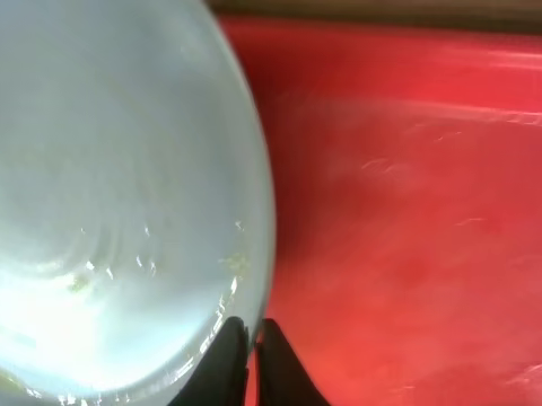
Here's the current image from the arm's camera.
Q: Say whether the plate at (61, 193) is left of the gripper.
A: Yes.
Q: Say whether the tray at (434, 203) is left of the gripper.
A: No.
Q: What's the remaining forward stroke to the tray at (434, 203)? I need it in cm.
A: Approx. 3.4 cm.
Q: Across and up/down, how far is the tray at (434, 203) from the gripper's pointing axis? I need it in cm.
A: Right: 5.9 cm / up: 2.2 cm.
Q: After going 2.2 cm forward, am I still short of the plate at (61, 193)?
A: Yes.
